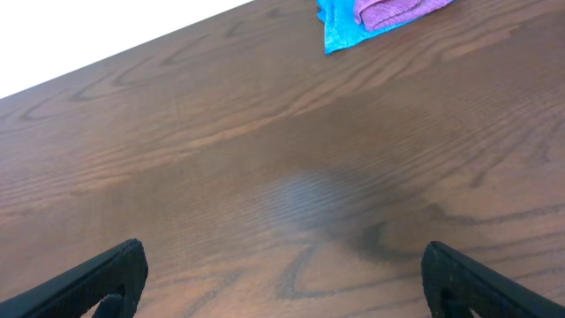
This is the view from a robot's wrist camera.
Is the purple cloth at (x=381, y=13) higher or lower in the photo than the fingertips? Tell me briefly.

In the photo, the purple cloth at (x=381, y=13) appears higher than the fingertips.

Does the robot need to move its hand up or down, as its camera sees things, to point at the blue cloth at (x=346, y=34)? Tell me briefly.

Up, toward the blue cloth at (x=346, y=34).

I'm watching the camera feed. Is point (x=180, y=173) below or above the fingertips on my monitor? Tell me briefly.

Point (x=180, y=173) appears above the fingertips in the image.

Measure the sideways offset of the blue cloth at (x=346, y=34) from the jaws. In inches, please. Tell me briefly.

Close to 4.0 inches to the right.

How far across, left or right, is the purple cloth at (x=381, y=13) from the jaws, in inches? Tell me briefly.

About 6.0 inches to the right, I think.

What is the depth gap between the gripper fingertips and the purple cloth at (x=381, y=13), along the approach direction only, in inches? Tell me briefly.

Approximately 16.2 inches.

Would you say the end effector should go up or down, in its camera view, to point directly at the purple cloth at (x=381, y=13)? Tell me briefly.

Should be up.

